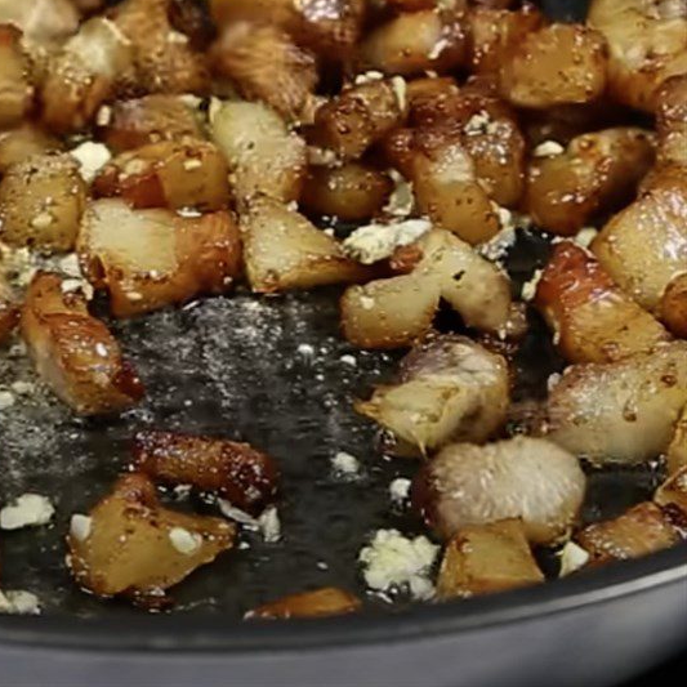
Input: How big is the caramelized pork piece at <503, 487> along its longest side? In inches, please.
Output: 1.4 in
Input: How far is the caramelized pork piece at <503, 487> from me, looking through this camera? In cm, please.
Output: 55.8 cm
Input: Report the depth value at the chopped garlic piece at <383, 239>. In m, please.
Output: 0.639 m
